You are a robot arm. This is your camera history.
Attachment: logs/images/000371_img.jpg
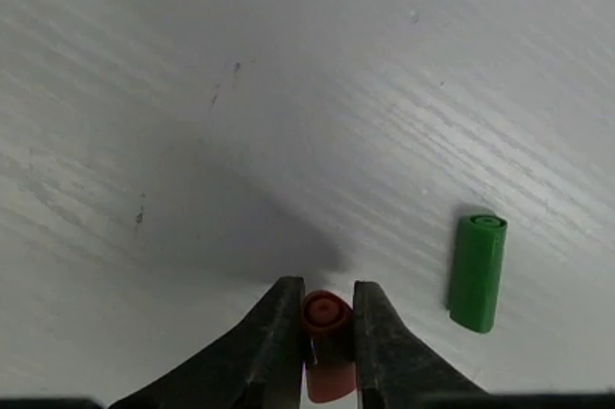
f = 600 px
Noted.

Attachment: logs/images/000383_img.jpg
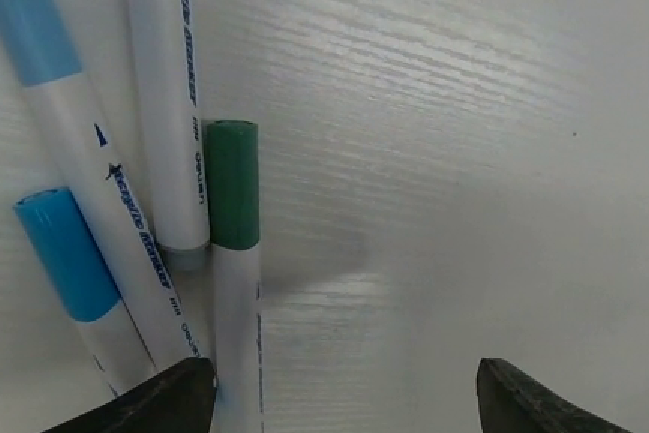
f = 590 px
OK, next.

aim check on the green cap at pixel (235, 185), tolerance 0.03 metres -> No.
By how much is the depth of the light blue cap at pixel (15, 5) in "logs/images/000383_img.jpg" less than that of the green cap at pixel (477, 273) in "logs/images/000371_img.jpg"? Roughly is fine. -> 0.05 metres.
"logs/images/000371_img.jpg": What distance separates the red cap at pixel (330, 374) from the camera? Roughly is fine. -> Around 0.14 metres.
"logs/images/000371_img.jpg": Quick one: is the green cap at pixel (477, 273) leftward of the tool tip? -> No.
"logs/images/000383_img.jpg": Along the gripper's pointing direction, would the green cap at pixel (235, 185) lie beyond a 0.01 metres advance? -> Yes.
